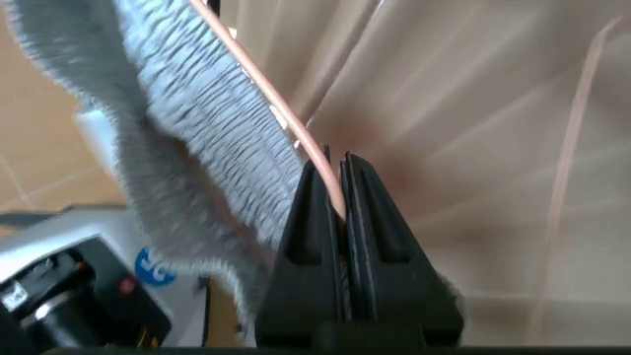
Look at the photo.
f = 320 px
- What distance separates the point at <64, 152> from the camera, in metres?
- Roughly 0.986 m.
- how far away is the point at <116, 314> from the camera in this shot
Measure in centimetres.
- It's 71.4 cm away.
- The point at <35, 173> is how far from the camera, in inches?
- 37.5 in or so.
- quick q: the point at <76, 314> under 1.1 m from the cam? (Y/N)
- Y.
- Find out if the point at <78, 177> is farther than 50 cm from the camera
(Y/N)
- Y.
